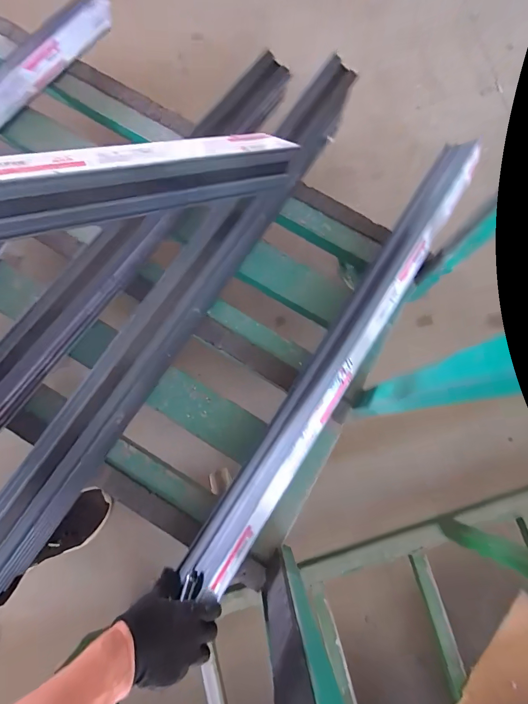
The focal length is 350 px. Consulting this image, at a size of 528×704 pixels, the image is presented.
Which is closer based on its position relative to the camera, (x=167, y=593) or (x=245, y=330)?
(x=167, y=593)

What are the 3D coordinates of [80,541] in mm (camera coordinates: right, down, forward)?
(-452, 467, 871)

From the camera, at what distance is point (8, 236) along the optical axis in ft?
1.343

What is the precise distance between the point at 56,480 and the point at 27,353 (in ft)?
0.857

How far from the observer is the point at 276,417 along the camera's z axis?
67.4 cm

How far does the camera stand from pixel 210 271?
2.036 feet

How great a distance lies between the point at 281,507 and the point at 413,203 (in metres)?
0.693

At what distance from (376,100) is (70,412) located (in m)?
1.430

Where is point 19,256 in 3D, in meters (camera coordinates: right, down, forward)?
(-0.822, -0.321, 1.185)

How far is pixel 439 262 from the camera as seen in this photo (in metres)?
0.685

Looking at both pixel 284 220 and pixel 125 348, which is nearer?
pixel 125 348

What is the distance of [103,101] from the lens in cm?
92.9

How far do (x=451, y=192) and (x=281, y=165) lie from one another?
38.5 centimetres

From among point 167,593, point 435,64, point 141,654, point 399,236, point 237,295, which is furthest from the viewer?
point 435,64

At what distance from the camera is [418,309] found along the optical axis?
3.525 feet

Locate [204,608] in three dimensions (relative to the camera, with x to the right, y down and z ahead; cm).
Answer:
(-8.7, 37.8, 51.9)

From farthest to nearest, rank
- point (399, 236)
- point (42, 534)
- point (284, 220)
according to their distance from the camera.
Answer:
point (284, 220)
point (399, 236)
point (42, 534)

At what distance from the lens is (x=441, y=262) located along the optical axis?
2.233ft

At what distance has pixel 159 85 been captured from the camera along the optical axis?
57.98 inches

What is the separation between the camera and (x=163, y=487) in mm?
698

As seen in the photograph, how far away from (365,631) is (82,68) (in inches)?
64.12

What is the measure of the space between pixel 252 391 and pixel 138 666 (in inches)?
30.09

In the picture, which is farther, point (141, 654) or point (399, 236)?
point (399, 236)
